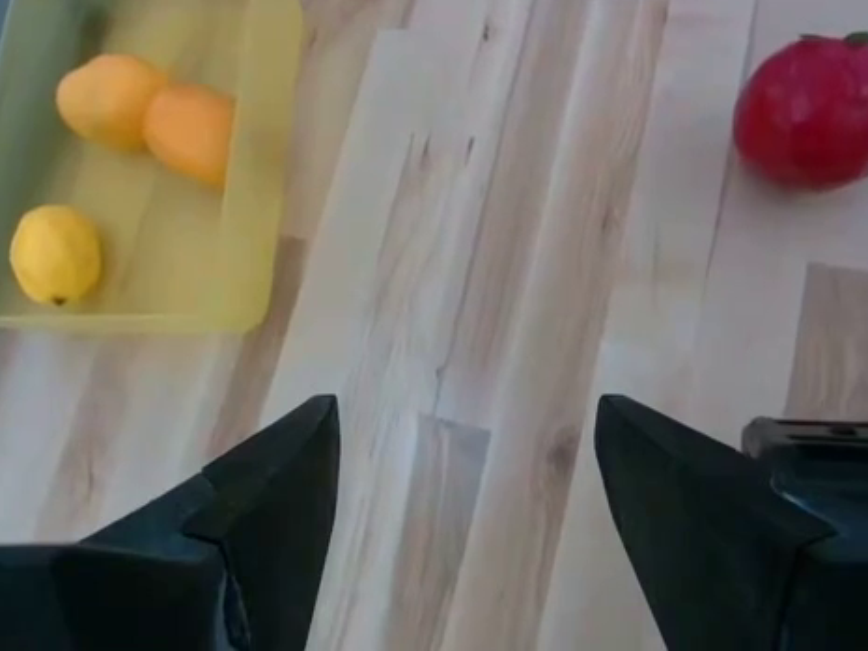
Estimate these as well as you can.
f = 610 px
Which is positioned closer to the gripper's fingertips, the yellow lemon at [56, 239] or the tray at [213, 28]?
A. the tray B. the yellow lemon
B.
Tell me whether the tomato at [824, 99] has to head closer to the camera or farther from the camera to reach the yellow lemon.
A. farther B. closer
A.
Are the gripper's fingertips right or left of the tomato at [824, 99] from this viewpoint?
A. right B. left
B.
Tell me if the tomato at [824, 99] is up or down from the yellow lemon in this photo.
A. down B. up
B.
